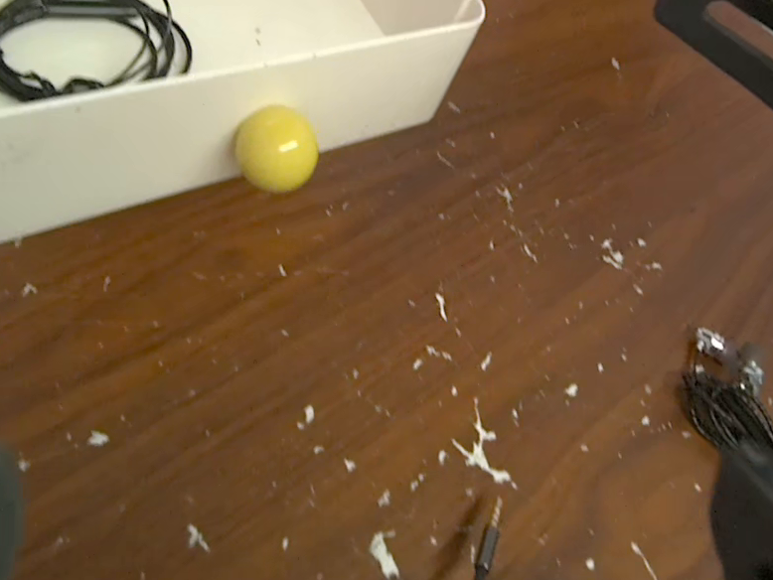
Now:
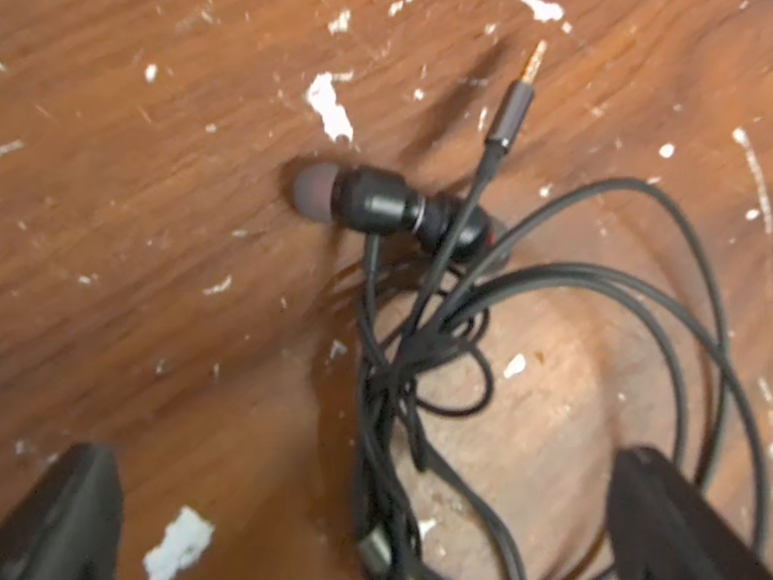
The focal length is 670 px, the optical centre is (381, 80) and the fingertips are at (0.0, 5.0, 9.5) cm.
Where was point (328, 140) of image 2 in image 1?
[385, 578]
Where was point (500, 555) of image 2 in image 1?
out of view
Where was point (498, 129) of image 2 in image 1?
[481, 558]
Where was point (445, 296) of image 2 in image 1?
out of view
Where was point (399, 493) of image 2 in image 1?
out of view
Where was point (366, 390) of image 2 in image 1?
out of view
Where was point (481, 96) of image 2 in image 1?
[469, 538]
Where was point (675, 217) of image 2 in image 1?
out of view
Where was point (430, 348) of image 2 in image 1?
out of view
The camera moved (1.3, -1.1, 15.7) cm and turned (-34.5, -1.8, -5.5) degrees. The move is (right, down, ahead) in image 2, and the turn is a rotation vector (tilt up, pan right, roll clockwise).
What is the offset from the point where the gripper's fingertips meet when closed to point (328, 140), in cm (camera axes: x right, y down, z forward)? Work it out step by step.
Match in image 1: (385, 578)
Lens distortion: small, but non-square pixels can throw off triangulation
Depth ≈ 14.2 cm
Right of the camera = (x − centre x) × depth / focal length = (328 − 381) × 14.2 / 670 = -1.1 cm
Down from the camera = (y − centre y) × depth / focal length = (140 − 80) × 14.2 / 670 = 1.3 cm
From the fingertips = (right, down, depth) − fingertips = (-1.1, 1.3, 14.2) − (0.0, 5.0, 9.5) = (-1.1, -3.7, 4.7) cm
Would closing now pinch that exact spot? no
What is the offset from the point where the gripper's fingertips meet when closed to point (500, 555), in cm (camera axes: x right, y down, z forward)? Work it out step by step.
Match in image 1: out of view, so can't triangulate
Depth ≈ 13.8 cm
Right of the camera ≈ 2.4 cm
Down from the camera ≈ 9.1 cm
From the fingertips = (right, down, depth) − fingertips = (2.4, 9.1, 13.8) − (0.0, 5.0, 9.5) = (2.4, 4.1, 4.3) cm
Would closing now pinch that exact spot? no
